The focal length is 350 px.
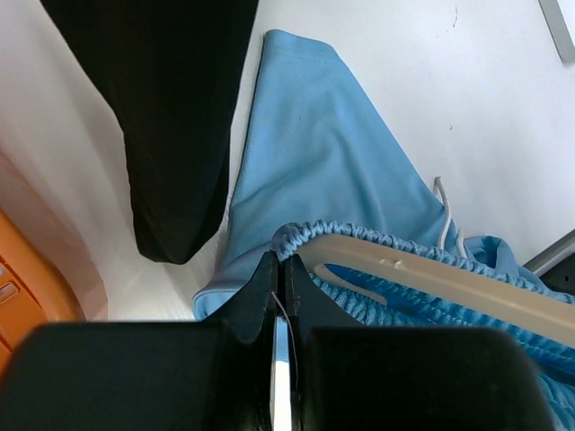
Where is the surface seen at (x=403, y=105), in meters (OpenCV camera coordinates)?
(0.124, -0.122, 0.375)

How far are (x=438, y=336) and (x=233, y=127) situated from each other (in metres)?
0.308

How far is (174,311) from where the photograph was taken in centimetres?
29.6

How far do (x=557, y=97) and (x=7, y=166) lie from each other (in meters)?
0.601

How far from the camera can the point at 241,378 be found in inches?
1.84

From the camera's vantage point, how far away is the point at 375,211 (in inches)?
13.96

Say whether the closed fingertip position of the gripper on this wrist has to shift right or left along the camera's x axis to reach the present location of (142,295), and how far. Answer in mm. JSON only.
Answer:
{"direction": "left", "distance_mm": 120}

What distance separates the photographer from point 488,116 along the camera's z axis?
1.347 feet

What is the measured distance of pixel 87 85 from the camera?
11.19 inches

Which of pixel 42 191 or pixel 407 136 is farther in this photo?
pixel 407 136

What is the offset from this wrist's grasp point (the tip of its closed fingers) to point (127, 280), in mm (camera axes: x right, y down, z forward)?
(-131, 32, 137)

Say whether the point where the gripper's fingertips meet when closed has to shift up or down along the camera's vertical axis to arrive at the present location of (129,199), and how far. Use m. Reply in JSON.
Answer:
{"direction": "up", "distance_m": 0.035}

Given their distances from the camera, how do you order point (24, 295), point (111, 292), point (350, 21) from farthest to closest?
point (350, 21) > point (111, 292) > point (24, 295)

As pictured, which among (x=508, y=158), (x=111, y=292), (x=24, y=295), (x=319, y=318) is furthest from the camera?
(x=508, y=158)

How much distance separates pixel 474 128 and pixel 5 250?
438 millimetres

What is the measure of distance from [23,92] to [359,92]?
0.295 meters

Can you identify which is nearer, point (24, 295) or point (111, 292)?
point (24, 295)

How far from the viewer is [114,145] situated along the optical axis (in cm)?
28.8

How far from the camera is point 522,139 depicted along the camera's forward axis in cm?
42.5

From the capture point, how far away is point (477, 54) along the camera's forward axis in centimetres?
41.0

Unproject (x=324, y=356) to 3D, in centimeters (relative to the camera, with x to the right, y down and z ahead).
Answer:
(0.3, 1.3, 3.3)

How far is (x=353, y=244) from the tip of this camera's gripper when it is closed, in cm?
3.1

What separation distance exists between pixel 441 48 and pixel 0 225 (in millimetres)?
435

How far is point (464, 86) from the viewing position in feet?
1.319

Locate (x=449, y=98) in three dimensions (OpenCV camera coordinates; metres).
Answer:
(0.182, -0.137, 0.394)

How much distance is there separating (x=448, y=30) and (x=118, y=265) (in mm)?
427
